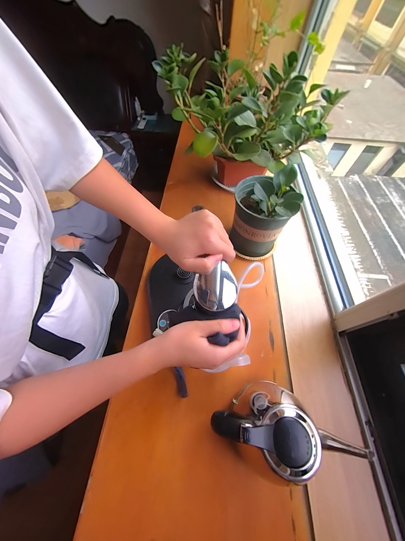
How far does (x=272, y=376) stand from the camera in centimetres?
41.3

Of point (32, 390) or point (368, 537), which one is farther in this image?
point (368, 537)

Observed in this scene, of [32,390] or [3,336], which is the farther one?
[32,390]

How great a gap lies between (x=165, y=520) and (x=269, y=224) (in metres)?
0.564

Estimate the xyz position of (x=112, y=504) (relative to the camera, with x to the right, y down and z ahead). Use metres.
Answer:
(-0.150, 0.390, 0.317)

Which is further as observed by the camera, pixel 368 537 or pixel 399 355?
pixel 399 355

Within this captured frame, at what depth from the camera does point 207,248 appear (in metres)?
0.259

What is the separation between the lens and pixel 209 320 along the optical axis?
0.875ft

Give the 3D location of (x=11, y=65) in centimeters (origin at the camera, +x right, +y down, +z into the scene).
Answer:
(-20.7, -22.2, 20.6)

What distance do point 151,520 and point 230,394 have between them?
8.69 inches

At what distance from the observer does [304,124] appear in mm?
438

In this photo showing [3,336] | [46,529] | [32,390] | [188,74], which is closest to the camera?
[3,336]

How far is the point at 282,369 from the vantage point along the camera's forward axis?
16.68 inches

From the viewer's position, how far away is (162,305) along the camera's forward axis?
0.474 meters

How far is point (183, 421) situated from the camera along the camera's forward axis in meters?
0.364

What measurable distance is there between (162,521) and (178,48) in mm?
1040

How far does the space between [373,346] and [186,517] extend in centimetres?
48.1

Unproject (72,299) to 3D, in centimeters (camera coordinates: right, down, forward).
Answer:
(-23.1, 5.2, 33.8)

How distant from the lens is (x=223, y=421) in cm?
29.6

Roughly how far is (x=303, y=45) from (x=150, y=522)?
1244mm

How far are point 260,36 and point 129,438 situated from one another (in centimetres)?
116.3

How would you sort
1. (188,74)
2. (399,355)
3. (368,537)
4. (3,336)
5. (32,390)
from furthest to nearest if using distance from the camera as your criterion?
(188,74) → (399,355) → (368,537) → (32,390) → (3,336)

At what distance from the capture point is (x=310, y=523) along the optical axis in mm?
315
